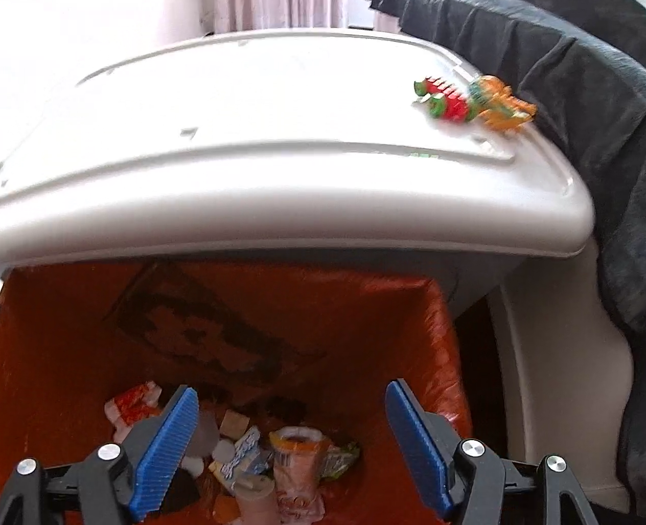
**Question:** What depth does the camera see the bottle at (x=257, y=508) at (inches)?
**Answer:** 10.3 in

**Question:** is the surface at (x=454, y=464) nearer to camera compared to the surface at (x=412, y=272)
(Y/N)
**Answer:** Y

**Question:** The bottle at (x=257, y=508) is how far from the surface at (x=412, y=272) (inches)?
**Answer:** 11.7 in

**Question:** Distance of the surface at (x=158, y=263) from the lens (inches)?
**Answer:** 7.3 in

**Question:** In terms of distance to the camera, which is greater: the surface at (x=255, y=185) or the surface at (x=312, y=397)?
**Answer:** the surface at (x=312, y=397)

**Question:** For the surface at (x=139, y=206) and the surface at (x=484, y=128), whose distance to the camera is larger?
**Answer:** the surface at (x=484, y=128)

